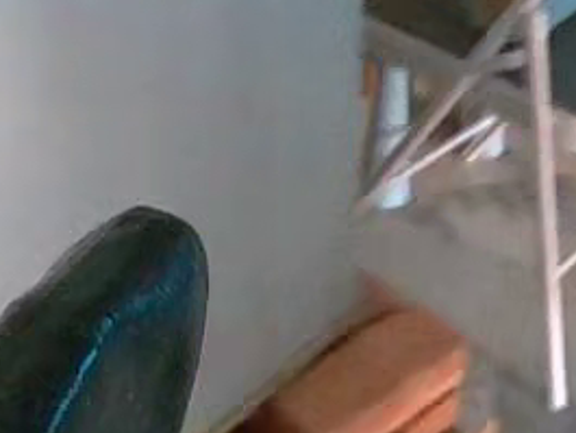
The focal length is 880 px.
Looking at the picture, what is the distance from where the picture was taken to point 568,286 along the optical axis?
1224 millimetres

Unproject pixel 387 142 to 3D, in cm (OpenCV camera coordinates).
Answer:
(15.2, -11.0, 130.5)

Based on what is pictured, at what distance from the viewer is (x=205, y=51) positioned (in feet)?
1.96

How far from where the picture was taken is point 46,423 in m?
0.07

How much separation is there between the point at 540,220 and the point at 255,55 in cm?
43.6

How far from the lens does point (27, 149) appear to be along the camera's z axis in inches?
20.77

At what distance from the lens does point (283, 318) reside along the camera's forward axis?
81.0 cm

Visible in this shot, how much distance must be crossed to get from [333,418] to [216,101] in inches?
13.92

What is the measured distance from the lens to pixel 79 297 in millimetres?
80

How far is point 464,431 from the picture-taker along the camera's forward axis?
99.9cm

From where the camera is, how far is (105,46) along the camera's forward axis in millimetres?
539

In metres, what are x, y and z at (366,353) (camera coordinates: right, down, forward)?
(0.081, 0.140, 0.889)

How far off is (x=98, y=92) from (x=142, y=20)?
51 millimetres

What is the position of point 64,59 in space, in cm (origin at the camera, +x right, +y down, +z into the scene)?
(-12.5, -8.9, 52.2)

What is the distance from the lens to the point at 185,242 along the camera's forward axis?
9.9cm

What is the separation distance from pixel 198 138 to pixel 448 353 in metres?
0.40
